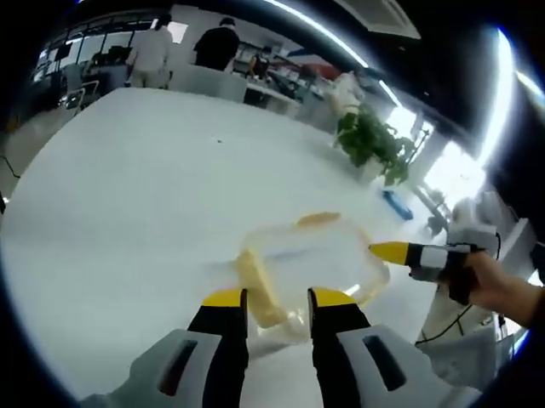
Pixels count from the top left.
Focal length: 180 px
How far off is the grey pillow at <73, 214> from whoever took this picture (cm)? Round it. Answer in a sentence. There isn't a grey pillow in this view.
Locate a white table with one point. <154, 187>
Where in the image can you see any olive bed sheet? I can't find the olive bed sheet in this picture.
